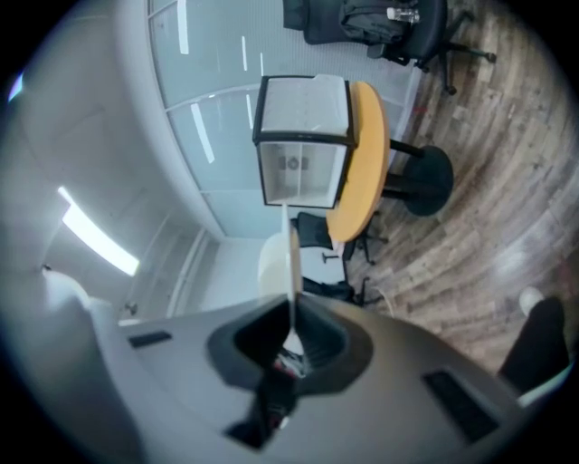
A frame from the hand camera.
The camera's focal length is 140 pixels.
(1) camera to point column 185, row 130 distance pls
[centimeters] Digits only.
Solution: 101.3
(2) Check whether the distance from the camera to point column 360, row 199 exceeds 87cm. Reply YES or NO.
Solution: NO
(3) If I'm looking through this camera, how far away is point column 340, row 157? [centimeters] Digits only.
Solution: 63.1
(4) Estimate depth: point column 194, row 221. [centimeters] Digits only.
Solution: 221.7
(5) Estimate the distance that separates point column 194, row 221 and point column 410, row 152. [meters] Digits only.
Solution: 3.094
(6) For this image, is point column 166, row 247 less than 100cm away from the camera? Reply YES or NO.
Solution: NO
